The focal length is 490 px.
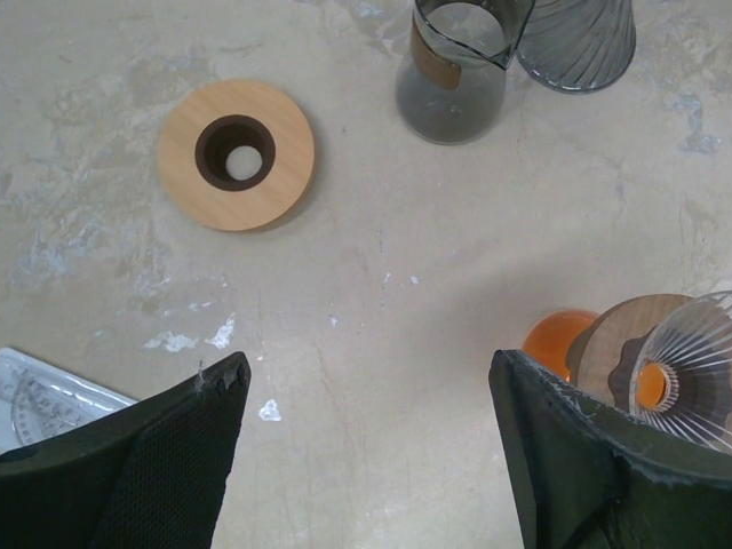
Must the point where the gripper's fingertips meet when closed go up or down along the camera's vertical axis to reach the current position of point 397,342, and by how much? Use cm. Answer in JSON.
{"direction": "down", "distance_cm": 2.7}

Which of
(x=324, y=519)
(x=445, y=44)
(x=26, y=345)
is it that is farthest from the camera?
(x=26, y=345)

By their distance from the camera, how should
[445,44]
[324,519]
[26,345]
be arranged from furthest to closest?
[26,345], [324,519], [445,44]

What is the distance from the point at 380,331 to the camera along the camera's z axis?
1.275 feet

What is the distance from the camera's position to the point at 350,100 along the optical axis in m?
0.413

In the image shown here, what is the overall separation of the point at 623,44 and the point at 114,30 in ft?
1.419

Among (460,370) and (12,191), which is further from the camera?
(12,191)

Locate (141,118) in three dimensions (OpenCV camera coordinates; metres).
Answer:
(-0.183, -0.128, 0.418)

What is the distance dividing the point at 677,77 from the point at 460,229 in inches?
9.24

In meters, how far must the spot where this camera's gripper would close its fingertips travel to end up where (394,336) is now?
0.241

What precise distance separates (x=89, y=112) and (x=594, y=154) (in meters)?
0.419

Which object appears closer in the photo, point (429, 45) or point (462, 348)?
point (429, 45)

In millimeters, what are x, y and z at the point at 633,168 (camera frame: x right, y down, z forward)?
(225, -89, 395)

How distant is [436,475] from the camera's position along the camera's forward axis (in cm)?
37.4

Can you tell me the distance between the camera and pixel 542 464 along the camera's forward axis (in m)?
0.116

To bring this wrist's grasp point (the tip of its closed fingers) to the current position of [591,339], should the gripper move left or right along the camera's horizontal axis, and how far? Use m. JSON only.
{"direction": "right", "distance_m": 0.112}

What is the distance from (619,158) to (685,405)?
229 mm

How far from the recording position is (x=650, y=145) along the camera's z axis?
0.397 meters

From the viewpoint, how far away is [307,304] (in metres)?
0.394

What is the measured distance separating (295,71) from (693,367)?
362mm

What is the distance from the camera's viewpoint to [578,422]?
91mm

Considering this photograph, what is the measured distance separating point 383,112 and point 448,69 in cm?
10.6

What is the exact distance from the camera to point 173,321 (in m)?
0.397

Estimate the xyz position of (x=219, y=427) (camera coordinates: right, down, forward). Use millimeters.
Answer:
(-37, 39, 127)

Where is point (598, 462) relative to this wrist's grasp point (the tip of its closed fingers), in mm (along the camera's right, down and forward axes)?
(36, 6, -67)

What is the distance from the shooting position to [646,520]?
6.6 centimetres

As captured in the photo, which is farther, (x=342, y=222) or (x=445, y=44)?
(x=342, y=222)
